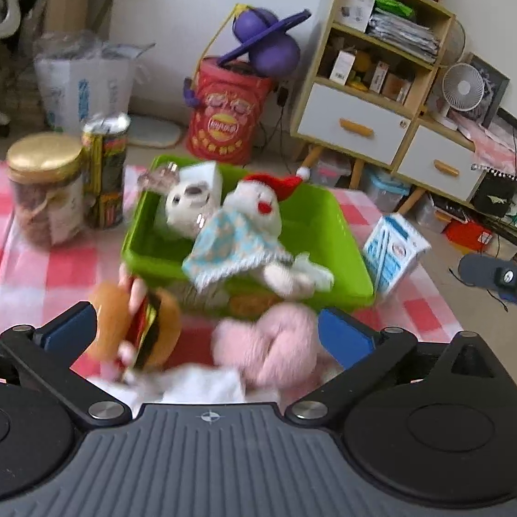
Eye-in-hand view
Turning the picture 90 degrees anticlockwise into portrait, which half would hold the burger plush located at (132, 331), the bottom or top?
Bottom
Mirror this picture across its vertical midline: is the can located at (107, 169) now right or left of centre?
Right
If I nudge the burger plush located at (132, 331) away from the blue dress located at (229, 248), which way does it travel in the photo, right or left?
Left
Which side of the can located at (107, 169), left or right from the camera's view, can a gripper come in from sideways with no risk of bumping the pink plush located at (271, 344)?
Left
